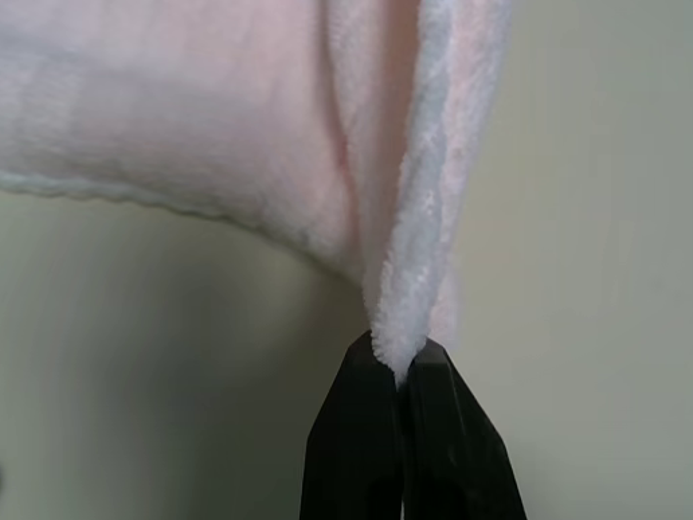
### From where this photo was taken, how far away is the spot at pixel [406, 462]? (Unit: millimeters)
It's about 80 millimeters away.

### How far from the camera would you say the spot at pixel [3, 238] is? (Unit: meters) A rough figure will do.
0.14 meters or so.

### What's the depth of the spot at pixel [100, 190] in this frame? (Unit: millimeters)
The depth is 144 millimeters.

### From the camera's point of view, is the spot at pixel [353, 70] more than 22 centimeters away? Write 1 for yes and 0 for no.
0

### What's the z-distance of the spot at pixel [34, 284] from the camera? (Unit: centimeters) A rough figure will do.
Close to 14 centimeters.

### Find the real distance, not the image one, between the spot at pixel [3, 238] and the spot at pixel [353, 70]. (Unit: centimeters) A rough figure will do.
Estimated: 10 centimeters.

